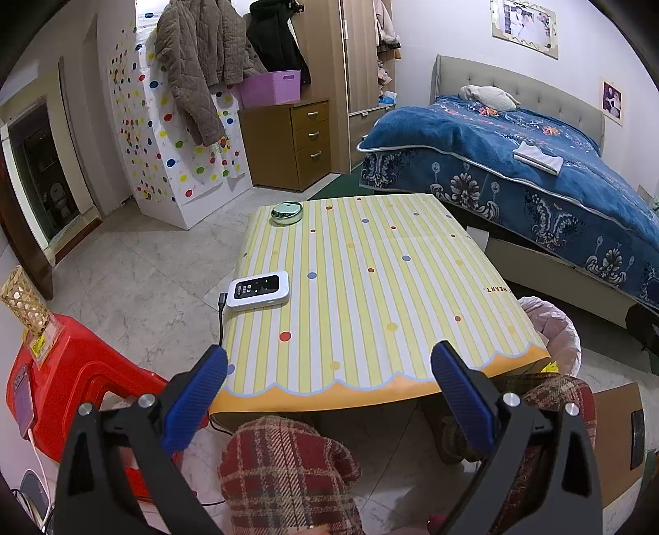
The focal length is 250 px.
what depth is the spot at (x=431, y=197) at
59.3 cm
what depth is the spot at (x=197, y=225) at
142.8 cm
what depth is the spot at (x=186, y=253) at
123.1 cm
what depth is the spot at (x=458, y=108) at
138.1 cm
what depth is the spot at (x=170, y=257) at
121.7 cm
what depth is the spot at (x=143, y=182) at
133.0 cm
